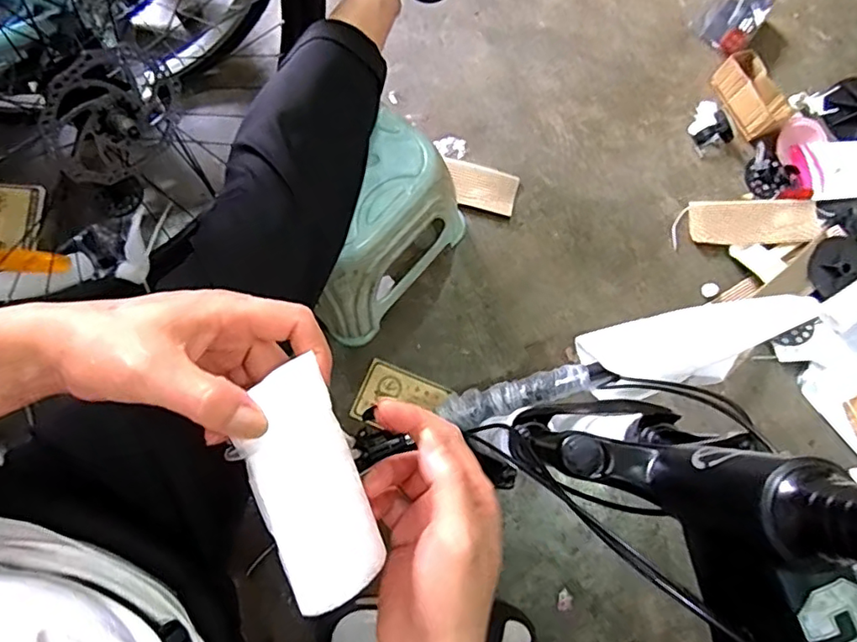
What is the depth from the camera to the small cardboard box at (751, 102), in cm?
95.8
